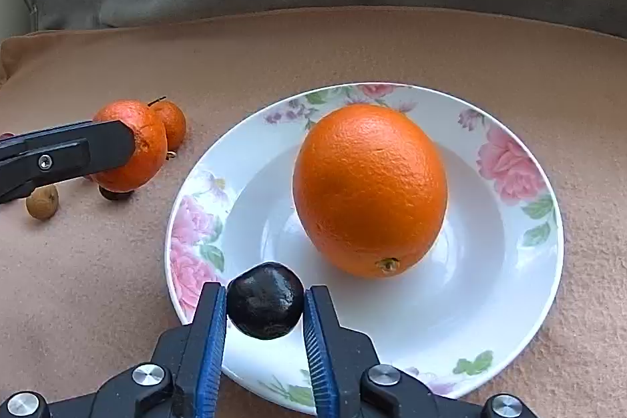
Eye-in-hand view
### For a two-finger grasp, how wide is the dark fruit near (266, 296) in millimetres?
22 mm

### I'm trying to figure out if the brown round fruit near (43, 203) or the dark fruit near (266, 296) is closer to the camera. Which?
the dark fruit

